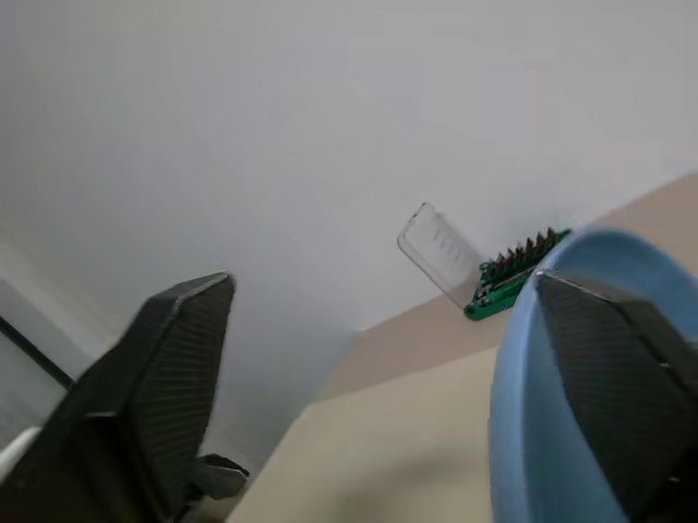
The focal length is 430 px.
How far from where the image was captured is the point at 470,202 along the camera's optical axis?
0.64 meters

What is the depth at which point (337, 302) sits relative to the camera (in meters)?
0.89

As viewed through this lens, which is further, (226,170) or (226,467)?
(226,170)

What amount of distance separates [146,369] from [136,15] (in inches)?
33.87

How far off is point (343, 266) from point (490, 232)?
0.29 m

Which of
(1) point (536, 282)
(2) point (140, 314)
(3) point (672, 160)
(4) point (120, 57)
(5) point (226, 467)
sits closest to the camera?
(2) point (140, 314)

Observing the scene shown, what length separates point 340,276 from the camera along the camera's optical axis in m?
0.84

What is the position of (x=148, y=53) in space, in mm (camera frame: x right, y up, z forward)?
(-345, 365, 755)

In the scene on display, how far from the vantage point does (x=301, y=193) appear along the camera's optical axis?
2.542ft

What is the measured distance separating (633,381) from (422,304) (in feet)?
2.42

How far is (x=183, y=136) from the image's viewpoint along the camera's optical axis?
0.82 metres

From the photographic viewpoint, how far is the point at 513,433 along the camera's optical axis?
95mm

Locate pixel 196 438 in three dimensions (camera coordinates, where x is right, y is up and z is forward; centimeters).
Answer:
(-2.6, -3.2, 7.5)

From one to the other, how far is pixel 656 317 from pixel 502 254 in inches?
23.30

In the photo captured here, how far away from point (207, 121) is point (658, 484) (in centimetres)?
82.3

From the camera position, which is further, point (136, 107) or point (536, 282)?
point (136, 107)

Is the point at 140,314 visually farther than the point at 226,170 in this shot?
No

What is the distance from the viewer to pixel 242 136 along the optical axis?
0.76m

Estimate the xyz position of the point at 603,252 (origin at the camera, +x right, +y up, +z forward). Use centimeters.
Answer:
(9.7, 0.3, 15.9)

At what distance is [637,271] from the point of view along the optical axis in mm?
169

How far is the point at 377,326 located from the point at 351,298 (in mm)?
82

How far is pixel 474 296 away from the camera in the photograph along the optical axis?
60.9 centimetres

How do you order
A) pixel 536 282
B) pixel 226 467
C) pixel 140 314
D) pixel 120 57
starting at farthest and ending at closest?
pixel 120 57 → pixel 226 467 → pixel 536 282 → pixel 140 314
